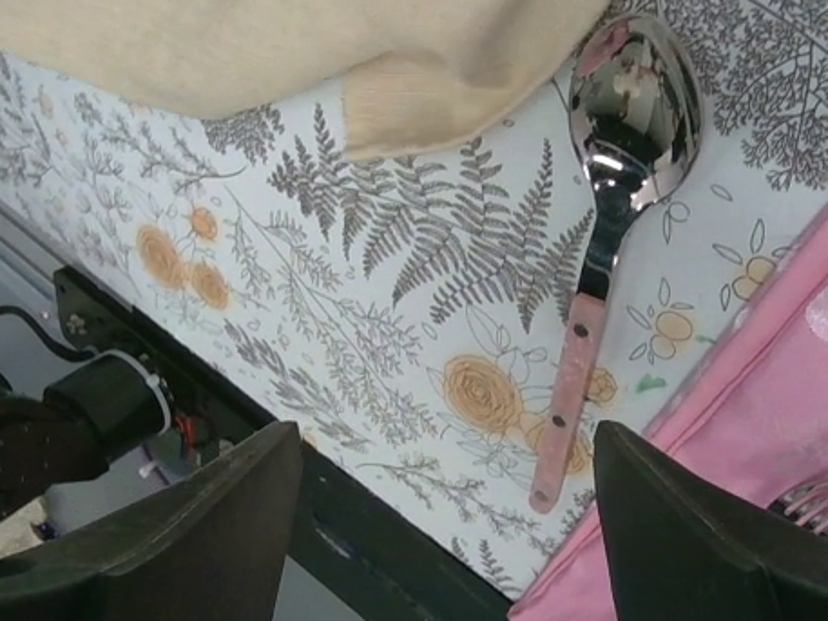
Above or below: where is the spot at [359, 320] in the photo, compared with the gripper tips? Above
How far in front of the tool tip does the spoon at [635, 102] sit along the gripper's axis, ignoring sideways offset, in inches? 3.6 in
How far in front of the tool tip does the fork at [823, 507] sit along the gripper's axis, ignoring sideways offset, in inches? 1.2 in
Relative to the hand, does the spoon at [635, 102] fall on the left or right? Right
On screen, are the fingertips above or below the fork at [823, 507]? Above
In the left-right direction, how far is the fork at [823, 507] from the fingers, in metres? Right: 0.127 m
